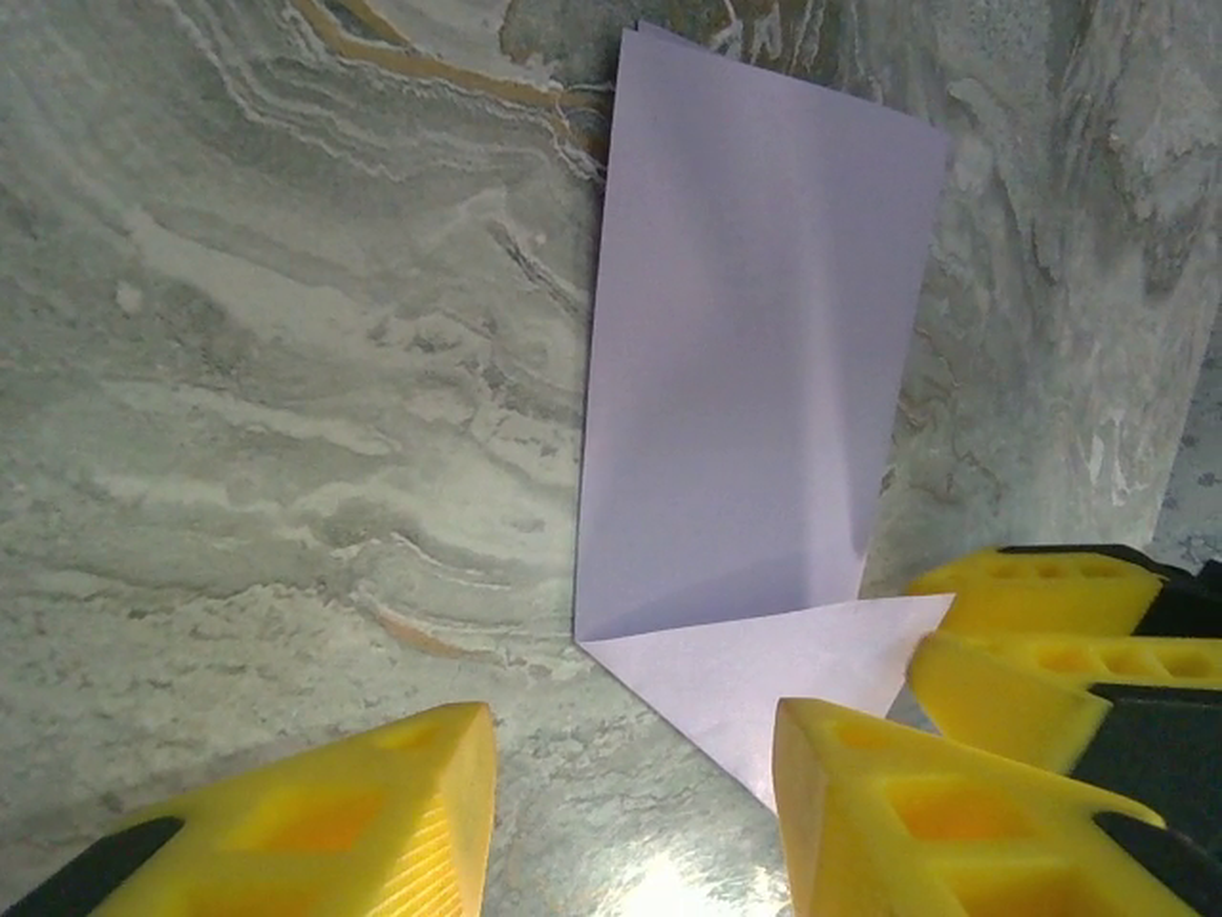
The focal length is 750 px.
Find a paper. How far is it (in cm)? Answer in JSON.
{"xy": [770, 211], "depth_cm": 14.5}
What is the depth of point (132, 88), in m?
0.07
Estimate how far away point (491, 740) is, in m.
0.09
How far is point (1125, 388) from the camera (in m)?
0.38
